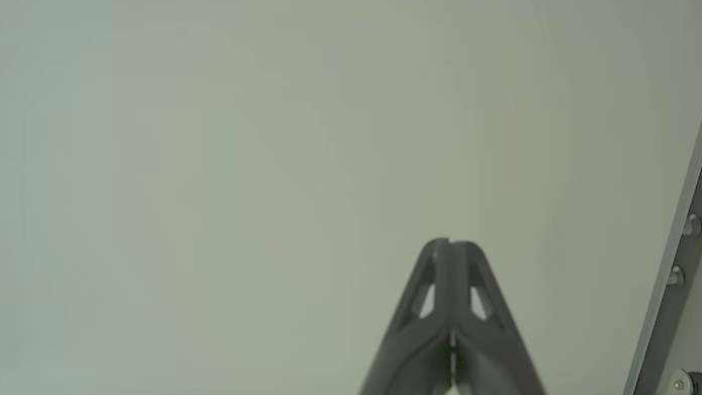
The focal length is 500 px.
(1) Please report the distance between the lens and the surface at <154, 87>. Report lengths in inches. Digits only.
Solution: 25.1
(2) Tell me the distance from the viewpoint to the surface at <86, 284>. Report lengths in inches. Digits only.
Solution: 30.2
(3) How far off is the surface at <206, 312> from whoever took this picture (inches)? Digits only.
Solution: 30.6
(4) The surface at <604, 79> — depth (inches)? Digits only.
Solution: 22.9
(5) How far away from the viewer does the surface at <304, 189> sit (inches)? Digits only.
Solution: 26.9
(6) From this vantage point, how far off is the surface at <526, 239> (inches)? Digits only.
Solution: 27.2
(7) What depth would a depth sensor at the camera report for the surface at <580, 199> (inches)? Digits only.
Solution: 25.8
